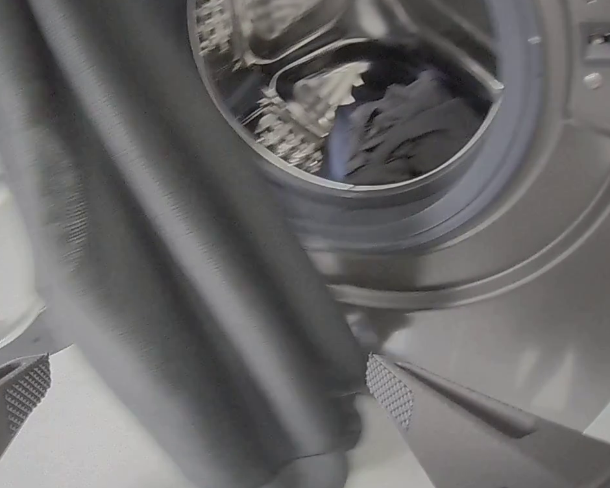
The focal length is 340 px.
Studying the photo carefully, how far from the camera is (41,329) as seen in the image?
33.0cm

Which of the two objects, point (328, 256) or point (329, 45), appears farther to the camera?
point (329, 45)

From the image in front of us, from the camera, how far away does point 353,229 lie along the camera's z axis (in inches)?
12.19

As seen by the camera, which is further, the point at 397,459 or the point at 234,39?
the point at 234,39

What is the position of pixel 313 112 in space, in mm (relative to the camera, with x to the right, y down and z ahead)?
(23, -229, 578)

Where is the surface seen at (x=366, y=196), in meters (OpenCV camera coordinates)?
(0.064, -0.047, 0.352)

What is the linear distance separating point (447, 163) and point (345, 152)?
176 millimetres

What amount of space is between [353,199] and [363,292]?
3.69 inches

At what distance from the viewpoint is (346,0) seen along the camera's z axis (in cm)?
40.7

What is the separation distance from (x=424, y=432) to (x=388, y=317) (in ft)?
0.90

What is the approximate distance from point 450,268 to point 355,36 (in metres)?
0.36

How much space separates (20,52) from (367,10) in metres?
0.46

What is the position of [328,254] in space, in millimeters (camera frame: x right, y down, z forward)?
(23, 10, 340)

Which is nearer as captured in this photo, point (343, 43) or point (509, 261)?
point (509, 261)

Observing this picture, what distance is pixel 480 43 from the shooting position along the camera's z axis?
0.39 metres

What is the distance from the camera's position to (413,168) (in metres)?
0.36

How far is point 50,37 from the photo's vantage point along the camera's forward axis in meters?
0.09

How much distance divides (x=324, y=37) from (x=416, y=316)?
405 millimetres

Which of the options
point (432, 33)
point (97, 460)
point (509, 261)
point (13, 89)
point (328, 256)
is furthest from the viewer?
point (97, 460)

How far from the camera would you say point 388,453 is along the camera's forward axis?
44.8cm

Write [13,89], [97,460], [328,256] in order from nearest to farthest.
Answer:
1. [13,89]
2. [328,256]
3. [97,460]

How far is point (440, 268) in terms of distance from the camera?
28.3 cm

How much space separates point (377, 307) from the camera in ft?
1.15
